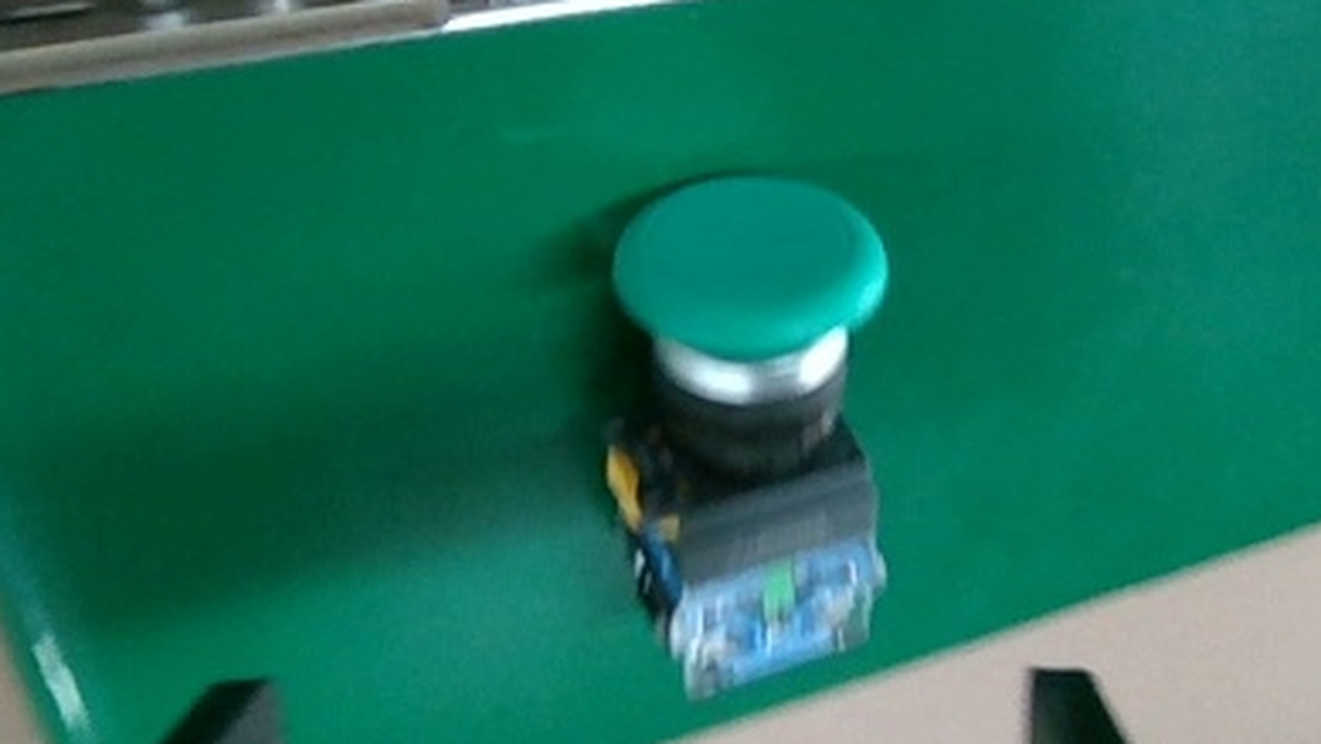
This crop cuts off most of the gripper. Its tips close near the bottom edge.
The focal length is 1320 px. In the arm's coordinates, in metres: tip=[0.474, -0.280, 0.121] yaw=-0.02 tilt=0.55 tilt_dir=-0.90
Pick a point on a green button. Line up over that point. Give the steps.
Green button: at (742, 419)
Where the gripper would land: (551, 452)
Gap right in the image ≈ 0.025 m
Gap up in the image ≈ 0.011 m
Image right, in the arm's axes = (cos(yaw), sin(yaw)) = (cos(-0.02), sin(-0.02)) = (1.000, -0.020)
Image up, in the arm's axes = (-sin(yaw), cos(yaw)) = (0.020, 1.000)
Move = gap right × image right + gap up × image up = 0.025 × (1.000, -0.020) + 0.011 × (0.020, 1.000) = (0.025, 0.010) m
New position = tip + move = (0.474, -0.280) + (0.025, 0.010) = (0.499, -0.270) m
Length of the move = √(0.025² + 0.010²) = 0.027 m
Lined up already (within 0.02 m)? 0.027 ≥ 0.02, so no
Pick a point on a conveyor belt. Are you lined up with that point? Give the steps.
Conveyor belt: at (1278, 202)
Where the gripper would land: (551, 452)
Gap right in the image ≈ 0.140 m
Gap up in the image ≈ 0.015 m
Image right, in the arm's axes = (cos(yaw), sin(yaw)) = (cos(-0.02), sin(-0.02)) = (1.000, -0.020)
Image up, in the arm's axes = (-sin(yaw), cos(yaw)) = (0.020, 1.000)
Move = gap right × image right + gap up × image up = 0.140 × (1.000, -0.020) + 0.015 × (0.020, 1.000) = (0.140, 0.012) m
New position = tip + move = (0.474, -0.280) + (0.140, 0.012) = (0.614, -0.268) m
Length of the move = √(0.140² + 0.012²) = 0.141 m
Lined up (within 0.02 m)? 0.141 ≥ 0.02, so no
